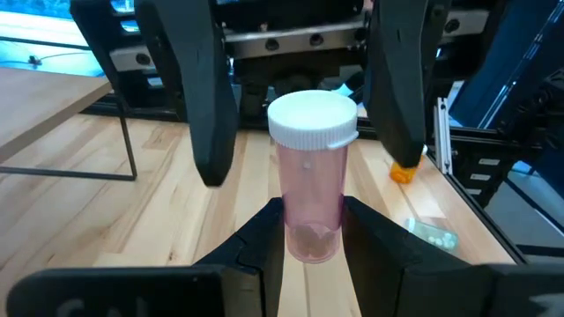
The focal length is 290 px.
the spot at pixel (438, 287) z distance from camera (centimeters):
5
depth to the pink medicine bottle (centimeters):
9
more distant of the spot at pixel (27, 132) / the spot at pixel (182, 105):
spot at pixel (27, 132)
